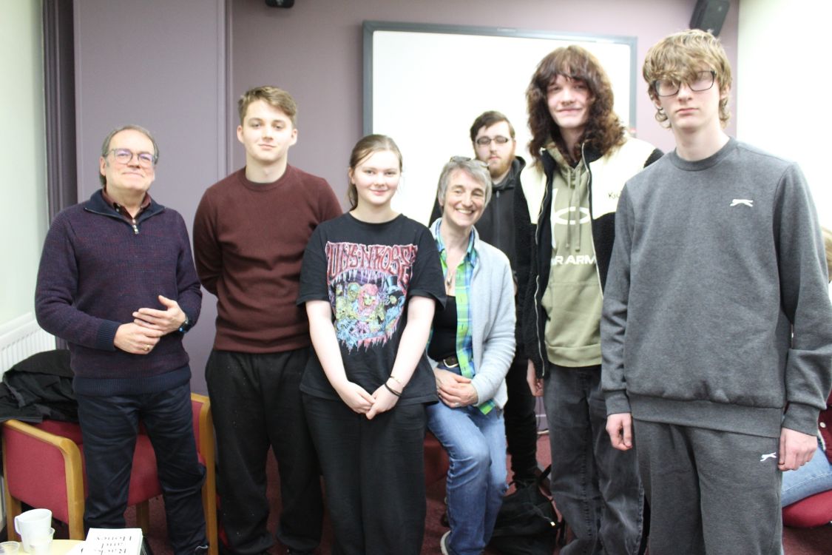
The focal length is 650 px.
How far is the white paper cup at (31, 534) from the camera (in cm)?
152.7
